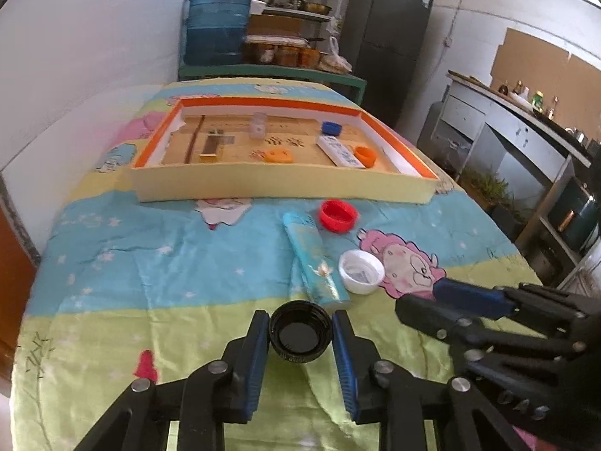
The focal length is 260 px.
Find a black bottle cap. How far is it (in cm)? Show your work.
Pixel: (301, 336)
Opposite edges: (300, 300), (300, 363)
Apparent size = 363 - 300 = 63 px
Real size ≈ 3.1 cm
Distance from the camera = focal length * real size / apparent size = 260 * 3.1 / 63 = 12.8 cm
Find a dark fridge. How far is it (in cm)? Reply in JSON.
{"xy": [385, 37], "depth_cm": 144.4}
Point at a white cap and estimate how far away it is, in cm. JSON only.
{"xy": [362, 271], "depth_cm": 16.9}
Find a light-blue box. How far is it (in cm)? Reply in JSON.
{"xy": [315, 264], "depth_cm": 16.2}
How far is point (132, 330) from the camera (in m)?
0.12
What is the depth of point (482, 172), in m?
1.19
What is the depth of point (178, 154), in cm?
24.5
